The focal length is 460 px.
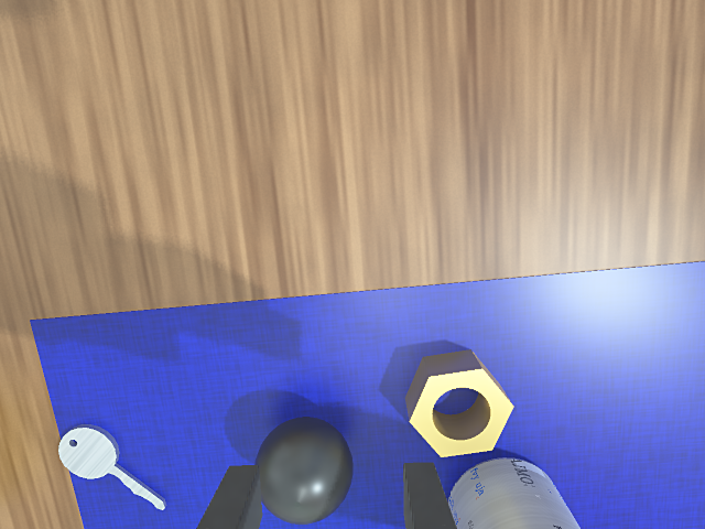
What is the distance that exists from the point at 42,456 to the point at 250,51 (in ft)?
0.71

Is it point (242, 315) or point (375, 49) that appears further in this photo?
point (242, 315)

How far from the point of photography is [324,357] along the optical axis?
0.21 metres

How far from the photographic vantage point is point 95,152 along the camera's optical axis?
19.3 centimetres

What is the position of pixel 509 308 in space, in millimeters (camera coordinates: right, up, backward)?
(70, -19, -204)

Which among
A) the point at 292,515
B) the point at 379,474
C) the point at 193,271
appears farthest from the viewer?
the point at 379,474

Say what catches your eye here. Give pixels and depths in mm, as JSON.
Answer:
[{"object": "ball", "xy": [304, 470], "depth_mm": 180}, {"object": "key", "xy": [100, 460], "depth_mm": 221}, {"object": "nut", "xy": [467, 423], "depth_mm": 206}]

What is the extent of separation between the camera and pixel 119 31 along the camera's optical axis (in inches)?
7.19

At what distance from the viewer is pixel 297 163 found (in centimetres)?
19.3

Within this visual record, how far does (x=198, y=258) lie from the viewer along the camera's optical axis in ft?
0.66

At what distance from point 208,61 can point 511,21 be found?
0.398 feet

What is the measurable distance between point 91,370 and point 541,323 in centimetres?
20.9

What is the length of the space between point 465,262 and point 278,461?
11.4cm

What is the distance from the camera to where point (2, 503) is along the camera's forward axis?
23.2cm

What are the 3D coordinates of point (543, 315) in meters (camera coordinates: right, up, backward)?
(0.086, -0.023, -0.205)

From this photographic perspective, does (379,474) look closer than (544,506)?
No

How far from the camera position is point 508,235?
0.650 ft

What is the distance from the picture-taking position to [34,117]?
0.625 ft
